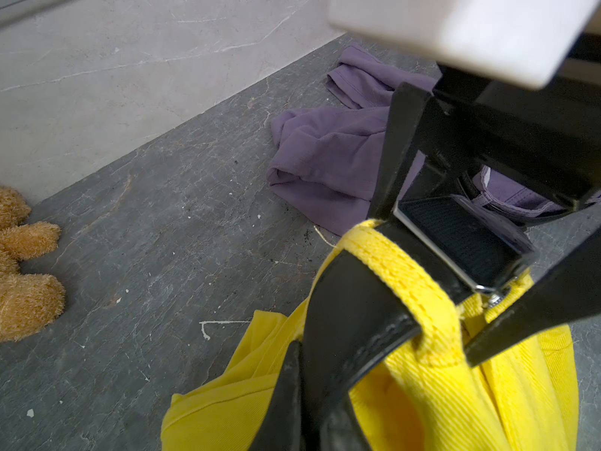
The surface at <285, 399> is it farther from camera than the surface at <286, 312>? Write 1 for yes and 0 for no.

0

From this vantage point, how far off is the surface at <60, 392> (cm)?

31.6 cm

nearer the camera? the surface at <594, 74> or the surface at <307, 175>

the surface at <594, 74>

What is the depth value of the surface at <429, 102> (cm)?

10.4 cm

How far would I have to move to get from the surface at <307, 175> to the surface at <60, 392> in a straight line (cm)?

39.1 cm

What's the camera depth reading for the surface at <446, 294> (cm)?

7.1 cm

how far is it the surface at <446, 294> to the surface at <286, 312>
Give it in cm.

26.8 cm

